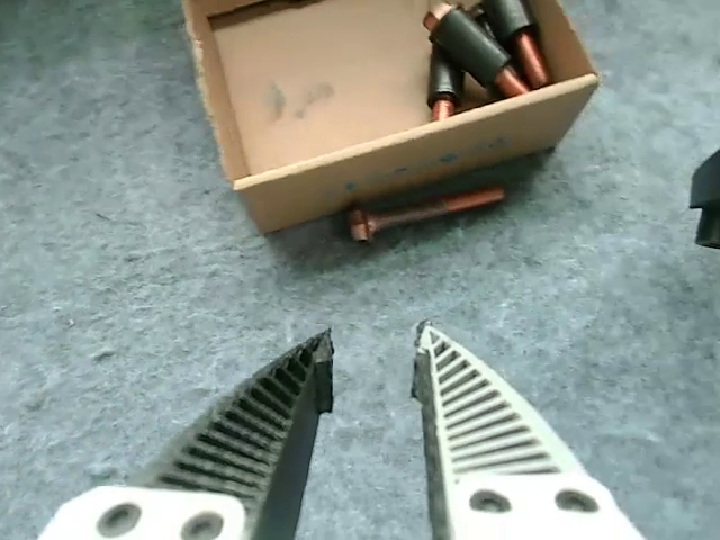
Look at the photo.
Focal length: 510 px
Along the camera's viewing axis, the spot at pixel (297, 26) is 27.5 cm out.
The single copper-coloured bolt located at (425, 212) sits 23.4 cm from the camera.
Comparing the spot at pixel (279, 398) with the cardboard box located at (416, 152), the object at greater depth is the cardboard box located at (416, 152).
